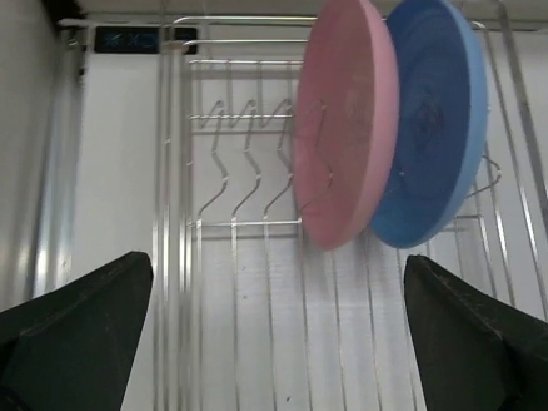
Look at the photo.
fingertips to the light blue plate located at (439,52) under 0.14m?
No

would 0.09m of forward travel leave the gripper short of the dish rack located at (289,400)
No

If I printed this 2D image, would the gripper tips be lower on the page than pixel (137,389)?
No

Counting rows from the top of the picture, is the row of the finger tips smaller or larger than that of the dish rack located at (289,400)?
Smaller

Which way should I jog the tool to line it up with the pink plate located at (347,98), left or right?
right

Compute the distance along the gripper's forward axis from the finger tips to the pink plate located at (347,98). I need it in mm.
224

